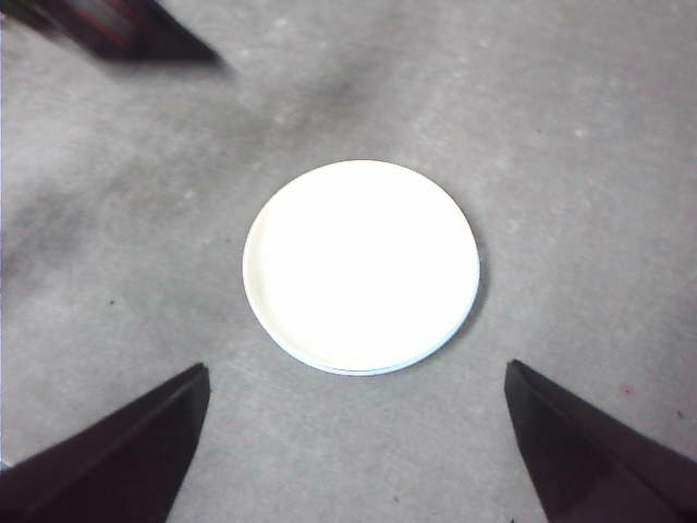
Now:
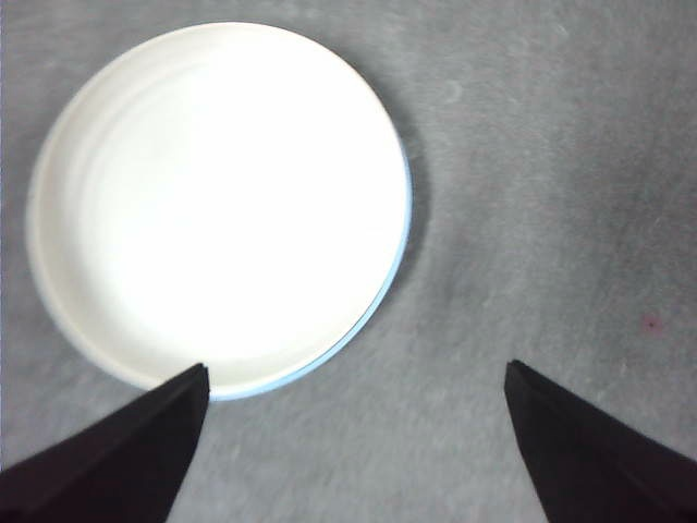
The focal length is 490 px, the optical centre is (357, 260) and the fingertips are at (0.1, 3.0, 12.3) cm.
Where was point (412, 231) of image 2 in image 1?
[474, 304]
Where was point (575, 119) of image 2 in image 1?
[590, 257]
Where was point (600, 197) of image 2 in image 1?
[601, 306]
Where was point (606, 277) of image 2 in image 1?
[599, 356]
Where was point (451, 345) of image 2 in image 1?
[491, 379]
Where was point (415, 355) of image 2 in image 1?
[466, 381]
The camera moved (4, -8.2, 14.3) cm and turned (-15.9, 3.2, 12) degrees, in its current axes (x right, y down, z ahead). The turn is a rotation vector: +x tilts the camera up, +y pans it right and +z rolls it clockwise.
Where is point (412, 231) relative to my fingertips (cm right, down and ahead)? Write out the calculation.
Same point in image 1: (474, 304)
Lens distortion: small
Corrected for the turn = (474, 304) rotated by (15.9, -3.2, -12) degrees = (440, 145)
Shift in y = 145 - 231 = -86 px
Pixels from centre = 145 - 260 = -115 px
Depth = (focal length · move down - pixels from centre · move ahead) / shift = (490 · (-8.2) - (-115) · 14.3) / (-86) = (-4018 - (-1644.5)) / (-86) = -2373.5 / (-86) = 27.6 cm
Right of the camera = (x - centre x) · depth / focal length = (412 - 357) · 27.6 / 490 = 3.1 cm
Down from the camera = (y - centre y) · depth / focal length = (231 - 260) · 27.6 / 490 = -1.6 cm
From the fingertips = (right, down, depth) - fingertips = (3.1, -1.6, 27.6) - (0.1, 3.0, 12.3) = (3.0, -4.6, 15.3) cm
If I closed now, would that point be between the fingertips? no
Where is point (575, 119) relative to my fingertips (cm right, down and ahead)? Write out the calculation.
Same point in image 1: (590, 257)
Lens distortion: small
Corrected for the turn = (590, 257) rotated by (15.9, -3.2, -12) degrees = (549, 72)
Shift in y = 72 - 119 = -47 px
Pixels from centre = 72 - 260 = -188 px
Depth = (focal length · move down - pixels from centre · move ahead) / shift = (490 · (-8.2) - (-188) · 14.3) / (-47) = (-4018 - (-2688.4)) / (-47) = -1329.6 / (-47) = 28.3 cm
Right of the camera = (x - centre x) · depth / focal length = (575 - 357) · 28.3 / 490 = 12.6 cm
Down from the camera = (y - centre y) · depth / focal length = (119 - 260) · 28.3 / 490 = -8.1 cm
From the fingertips = (right, down, depth) - fingertips = (12.6, -8.1, 28.3) - (0.1, 3.0, 12.3) = (12.5, -11.1, 16.0) cm
If I closed now, would that point be between the fingertips? no
